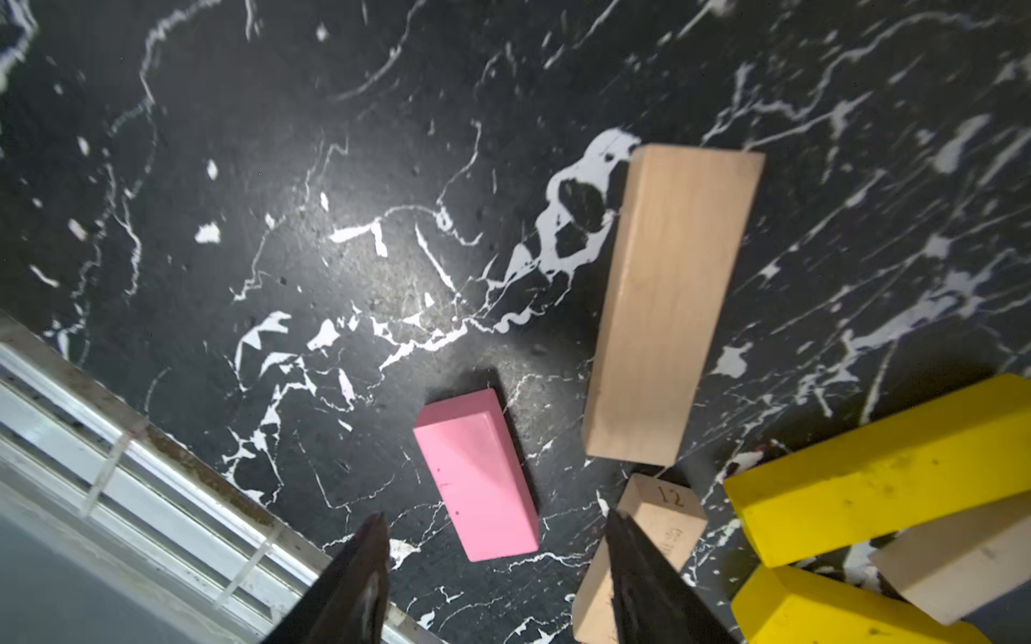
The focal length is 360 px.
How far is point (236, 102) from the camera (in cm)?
10.9
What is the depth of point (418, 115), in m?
0.105
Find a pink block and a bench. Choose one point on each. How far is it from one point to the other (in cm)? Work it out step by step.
Pink block: at (476, 474), depth ≈ 12.8 cm
Bench: at (279, 167), depth ≈ 11.4 cm
Difference in the image plane ≈ 11.4 cm
Depth difference = 12.8 - 11.4 = 1.4 cm
Total distance = sqrt(difference in the image plane^2 + depth difference^2) = sqrt(11.4^2 + 1.4^2) = 11.5 cm
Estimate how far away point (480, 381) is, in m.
0.132
